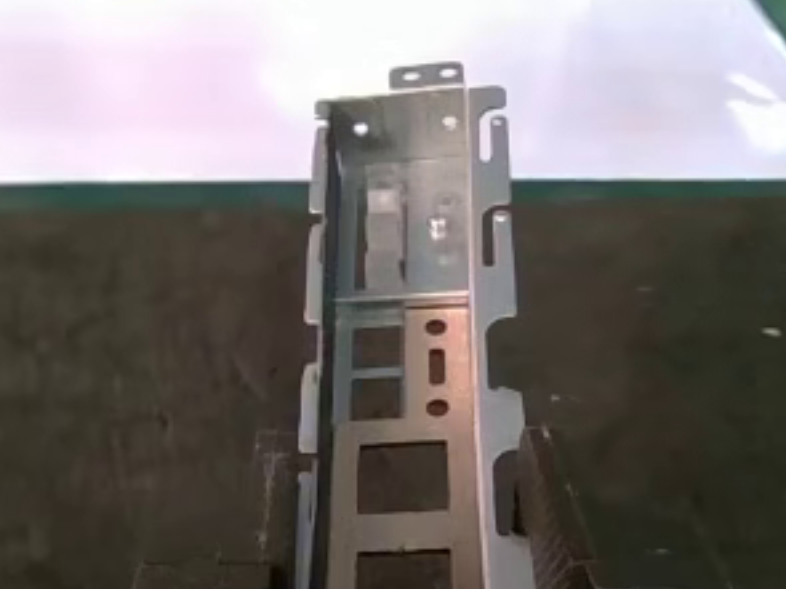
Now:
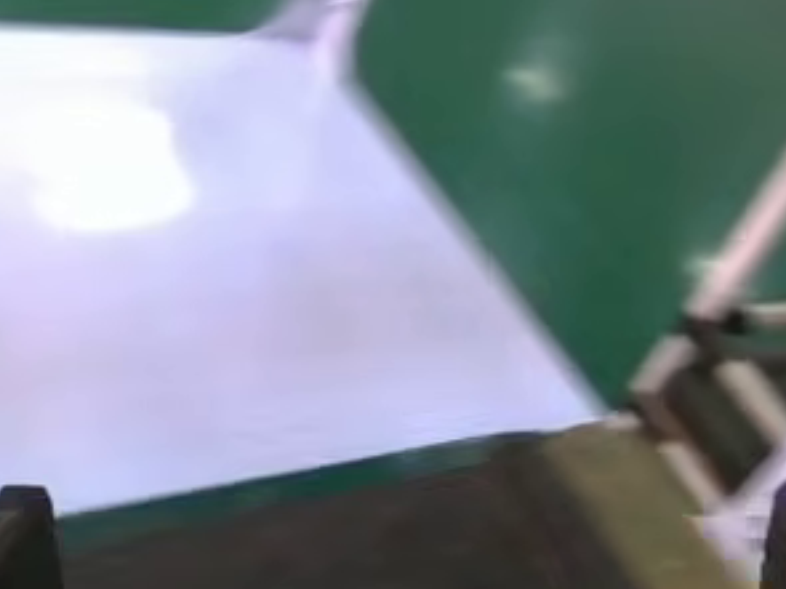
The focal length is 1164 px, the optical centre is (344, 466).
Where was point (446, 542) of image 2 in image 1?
[782, 262]
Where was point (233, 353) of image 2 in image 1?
[522, 121]
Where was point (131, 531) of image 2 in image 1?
hidden
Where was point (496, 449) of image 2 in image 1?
out of view
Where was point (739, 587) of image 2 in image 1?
out of view
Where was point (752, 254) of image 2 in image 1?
out of view
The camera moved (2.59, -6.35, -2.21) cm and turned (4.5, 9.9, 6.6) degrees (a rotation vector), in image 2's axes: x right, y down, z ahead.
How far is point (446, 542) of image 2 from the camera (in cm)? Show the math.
In image 1: (782, 262)
Lens distortion: small
Without the rotation = (782, 262) rotated by (-4.5, -9.9, -6.6) degrees = (542, 327)
Parallax in y = 327 - 542 = -215 px
Pixels from centre = 327 - 466 = -139 px
Depth = (focal length * move down - pixels from centre * move ahead) / parallax = (1164 * (-6.35) - (-139) * (-2.21)) / (-215) = (-7391.4 - 307.19) / (-215) = -7698.59 / (-215) = 35.8 cm
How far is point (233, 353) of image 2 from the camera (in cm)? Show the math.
In image 1: (522, 121)
Lens distortion: small
Without the rotation = (522, 121) rotated by (-4.5, -9.9, -6.6) degrees = (284, 215)
Parallax in y = 215 - 353 = -138 px
Pixels from centre = 215 - 466 = -251 px
Depth = (focal length * move down - pixels from centre * move ahead) / parallax = (1164 * (-6.35) - (-251) * (-2.21)) / (-138) = (-7391.4 - 554.71) / (-138) = -7946.11 / (-138) = 57.6 cm
